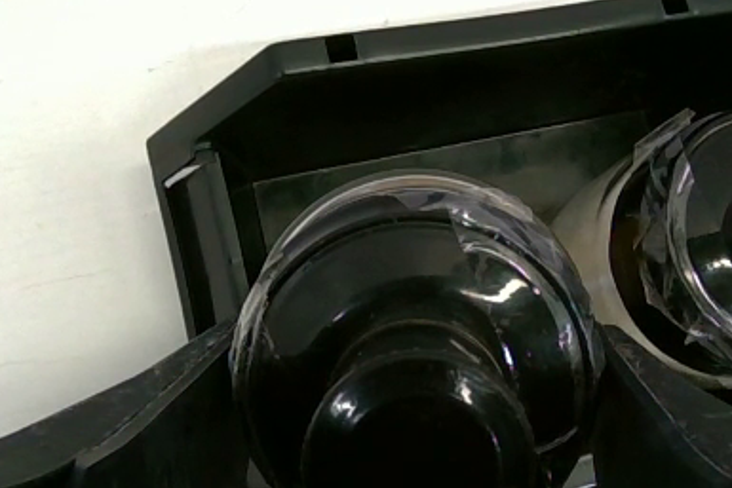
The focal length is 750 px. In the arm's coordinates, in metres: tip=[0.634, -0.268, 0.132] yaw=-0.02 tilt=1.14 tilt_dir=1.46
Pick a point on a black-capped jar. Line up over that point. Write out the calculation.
Black-capped jar: pixel (411, 344)
Going straight down, the gripper lands at: (422, 339)
Offset right in the image ≈ -0.010 m
Offset up in the image ≈ -0.007 m
Image right, in the arm's axes = (cos(yaw), sin(yaw)) = (cos(-0.02), sin(-0.02)) = (1.000, -0.020)
Image up, in the arm's axes = (-sin(yaw), cos(yaw)) = (0.020, 1.000)
Move = offset right * image right + offset up * image up = -0.010 * (1.000, -0.020) + (-0.007) * (0.020, 1.000) = (-0.010, -0.007) m
Goal = tip + move = (0.634, -0.268) + (-0.010, -0.007) = (0.624, -0.275) m
Length of the move = sqrt((-0.010)^2 + (-0.007)^2) = 0.012 m
Lined up already (within 0.02 m)? 0.012 < 0.02, so yes
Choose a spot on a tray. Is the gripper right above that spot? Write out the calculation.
Tray: pixel (483, 78)
Going straight down, the gripper lands at: (422, 339)
Offset right in the image ≈ 0.020 m
Offset up in the image ≈ 0.077 m
Image right, in the arm's axes = (cos(yaw), sin(yaw)) = (cos(-0.02), sin(-0.02)) = (1.000, -0.020)
Image up, in the arm's axes = (-sin(yaw), cos(yaw)) = (0.020, 1.000)
Move = offset right * image right + offset up * image up = 0.020 * (1.000, -0.020) + 0.077 * (0.020, 1.000) = (0.022, 0.077) m
Goal = tip + move = (0.634, -0.268) + (0.022, 0.077) = (0.656, -0.191) m
Length of the move = sqrt(0.022^2 + 0.077^2) = 0.080 m
Lined up (within 0.02 m)? 0.080 >= 0.02, so no
